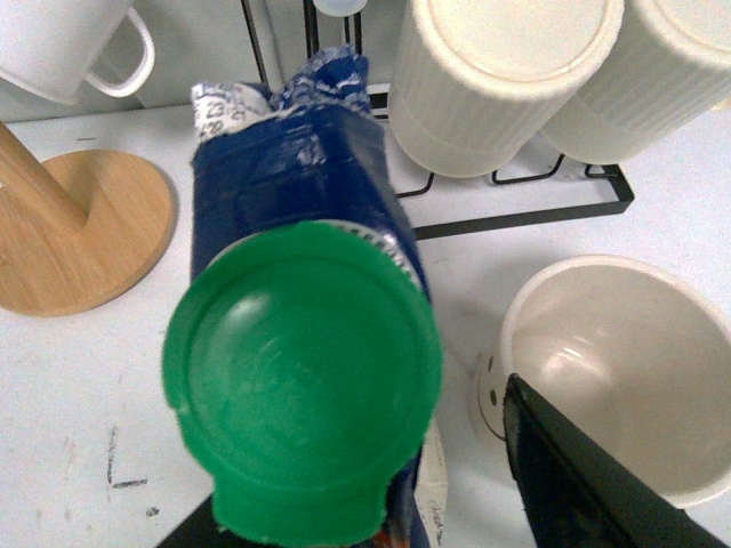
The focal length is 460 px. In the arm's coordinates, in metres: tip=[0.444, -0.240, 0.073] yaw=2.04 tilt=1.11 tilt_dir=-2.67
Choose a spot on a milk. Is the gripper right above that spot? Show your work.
Milk: pixel (314, 331)
Spot straight below the gripper: (405, 376)
Gap right in the picture ≈ -0.017 m
Gap up in the picture ≈ -0.013 m, ignoring height (the point only appears above the landing spot because of the viewpoint)
Picture right, in the arm's axes = (cos(yaw), sin(yaw)) = (cos(2.04), sin(2.04)) = (-0.452, 0.892)
Picture up, in the arm's axes = (-sin(yaw), cos(yaw)) = (-0.892, -0.452)
Move = gap right × picture right + gap up × picture up = -0.017 × (-0.452, 0.892) + (-0.013) × (-0.892, -0.452) = (0.019, -0.009) m
New position = tip + move = (0.444, -0.240) + (0.019, -0.009) = (0.463, -0.249) m
Length of the move = √(0.019² + (-0.009)²) = 0.021 m
Lined up (within 0.02 m)? 0.021 ≥ 0.02, so no
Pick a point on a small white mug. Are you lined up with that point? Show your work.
Small white mug: pixel (69, 46)
Spot straight below the gripper: (405, 376)
Gap right in the picture ≈ -0.143 m
Gap up in the picture ≈ 0.158 m
Picture right, in the arm's axes = (cos(yaw), sin(yaw)) = (cos(2.04), sin(2.04)) = (-0.452, 0.892)
Picture up, in the arm's axes = (-sin(yaw), cos(yaw)) = (-0.892, -0.452)
Move = gap right × picture right + gap up × picture up = -0.143 × (-0.452, 0.892) + 0.158 × (-0.892, -0.452) = (-0.076, -0.199) m
New position = tip + move = (0.444, -0.240) + (-0.076, -0.199) = (0.368, -0.439) m
Length of the move = √((-0.076)² + (-0.199)²) = 0.213 m
Lined up (within 0.02 m)? 0.213 ≥ 0.02, so no
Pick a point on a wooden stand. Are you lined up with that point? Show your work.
Wooden stand: pixel (80, 234)
Spot straight below the gripper: (405, 376)
Gap right in the picture ≈ -0.187 m
Gap up in the picture ≈ 0.141 m
Picture right, in the arm's axes = (cos(yaw), sin(yaw)) = (cos(2.04), sin(2.04)) = (-0.452, 0.892)
Picture up, in the arm's axes = (-sin(yaw), cos(yaw)) = (-0.892, -0.452)
Move = gap right × picture right + gap up × picture up = -0.187 × (-0.452, 0.892) + 0.141 × (-0.892, -0.452) = (-0.041, -0.231) m
New position = tip + move = (0.444, -0.240) + (-0.041, -0.231) = (0.403, -0.471) m
Length of the move = √((-0.041)² + (-0.231)²) = 0.235 m
Lined up (within 0.02 m)? 0.235 ≥ 0.02, so no
